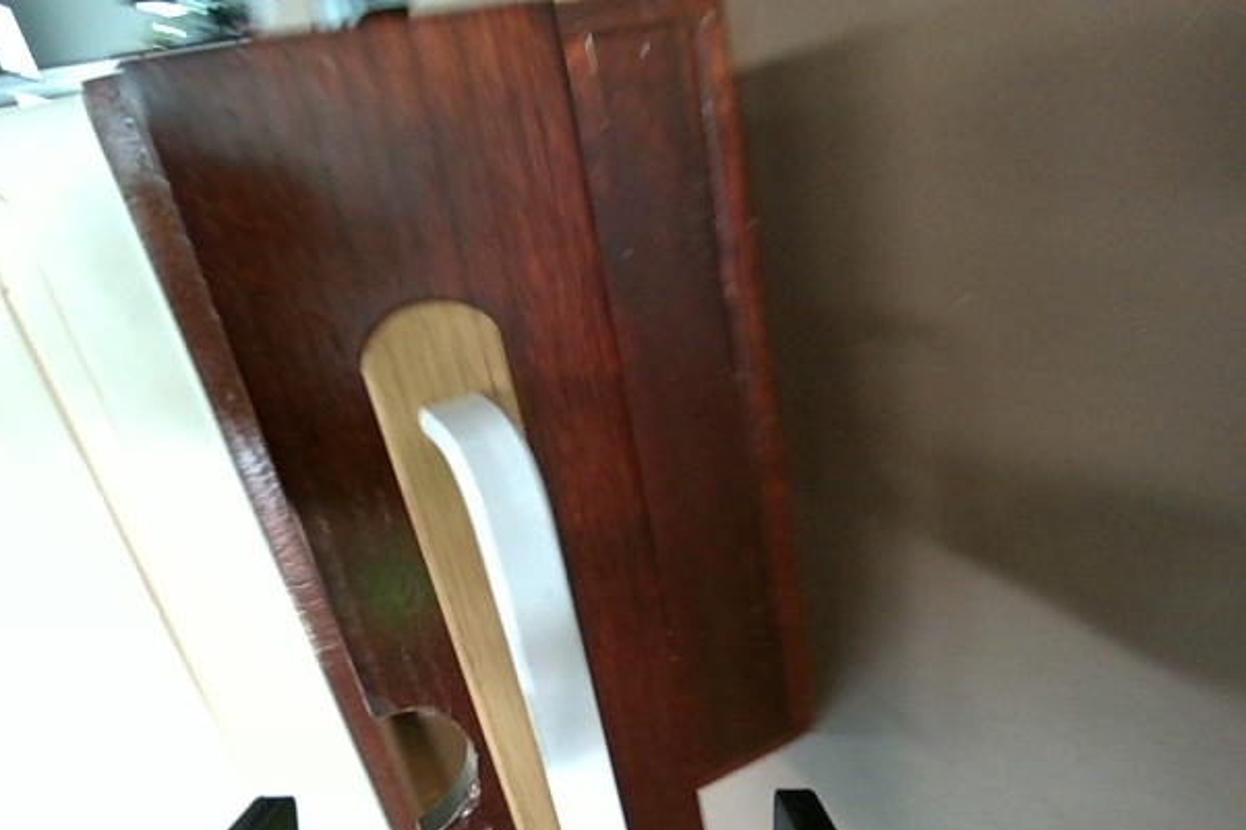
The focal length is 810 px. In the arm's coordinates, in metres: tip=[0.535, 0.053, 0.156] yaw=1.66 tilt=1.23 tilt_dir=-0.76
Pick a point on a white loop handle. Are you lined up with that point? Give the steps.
White loop handle: at (539, 671)
Spot straight below the gripper: (1089, 506)
Gap right in the image: about -0.013 m
Gap up in the image: about 0.010 m, after correcting for the viewing angle (in raw pixels, the point is below the landing spot)
Image right, in the arm's axes = (cos(yaw), sin(yaw)) = (cos(1.66), sin(1.66)) = (-0.089, 0.996)
Image up, in the arm's axes = (-sin(yaw), cos(yaw)) = (-0.996, -0.089)
Move = gap right * image right + gap up * image up = -0.013 * (-0.089, 0.996) + 0.010 * (-0.996, -0.089) = (-0.009, -0.014) m
Target = tip + move = (0.535, 0.053) + (-0.009, -0.014) = (0.526, 0.039) m
Distance to move = sqrt((-0.009)^2 + (-0.014)^2) = 0.017 m
Lined up (within 0.02 m)? 0.017 < 0.02, so yes
